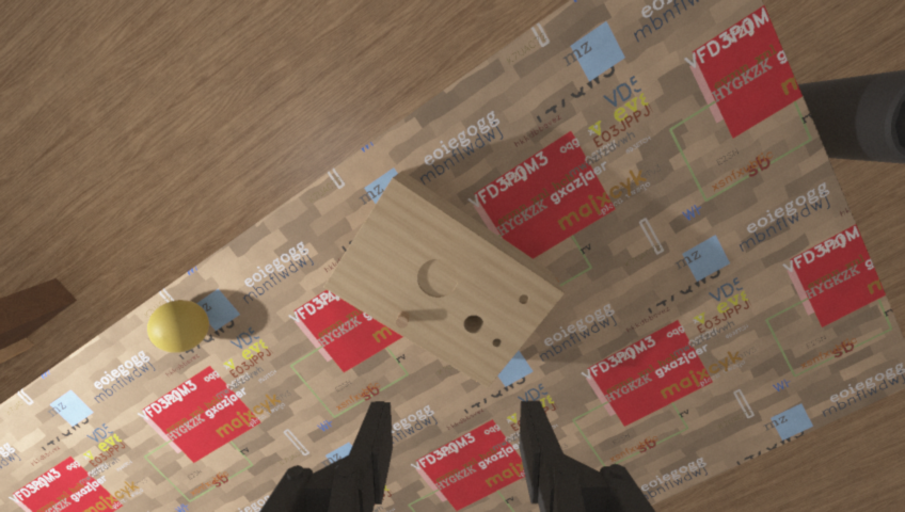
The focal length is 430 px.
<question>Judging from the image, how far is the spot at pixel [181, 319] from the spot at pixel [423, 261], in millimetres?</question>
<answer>264</answer>
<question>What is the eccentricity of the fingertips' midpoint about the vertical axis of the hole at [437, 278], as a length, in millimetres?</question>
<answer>32</answer>
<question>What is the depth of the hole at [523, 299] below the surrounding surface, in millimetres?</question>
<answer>5</answer>
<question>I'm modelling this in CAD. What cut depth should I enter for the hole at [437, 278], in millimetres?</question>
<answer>4</answer>
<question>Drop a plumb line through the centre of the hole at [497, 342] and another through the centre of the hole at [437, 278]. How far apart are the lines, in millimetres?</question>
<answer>88</answer>
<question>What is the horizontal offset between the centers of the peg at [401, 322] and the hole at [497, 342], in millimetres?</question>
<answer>95</answer>
